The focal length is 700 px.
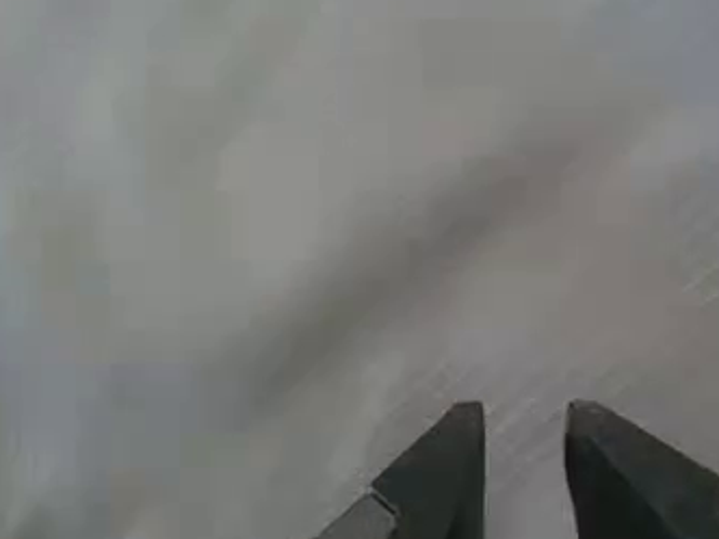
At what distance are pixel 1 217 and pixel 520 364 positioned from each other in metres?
0.151

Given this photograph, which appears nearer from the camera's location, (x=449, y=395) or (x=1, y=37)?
(x=449, y=395)

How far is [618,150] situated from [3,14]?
0.197 meters

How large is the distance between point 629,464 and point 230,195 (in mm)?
149

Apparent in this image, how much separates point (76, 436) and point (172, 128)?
0.090 m

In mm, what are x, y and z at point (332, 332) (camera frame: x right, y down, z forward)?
(-6, 16, 182)

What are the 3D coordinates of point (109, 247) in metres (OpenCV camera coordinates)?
(-0.067, -0.006, 0.203)

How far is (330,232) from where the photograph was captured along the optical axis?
193 mm

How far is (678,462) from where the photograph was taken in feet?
0.251

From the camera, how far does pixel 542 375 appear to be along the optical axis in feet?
0.547

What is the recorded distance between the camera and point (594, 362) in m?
0.165

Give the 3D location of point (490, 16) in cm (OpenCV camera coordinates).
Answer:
(4.0, -7.7, 21.3)

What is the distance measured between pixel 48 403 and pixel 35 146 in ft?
0.258

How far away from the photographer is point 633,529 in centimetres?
7.1

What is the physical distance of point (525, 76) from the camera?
202 mm

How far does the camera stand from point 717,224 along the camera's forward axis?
17.3 cm

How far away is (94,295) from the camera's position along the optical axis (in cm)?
19.8

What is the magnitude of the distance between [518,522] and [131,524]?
0.092 metres

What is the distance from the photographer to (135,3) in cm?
23.7
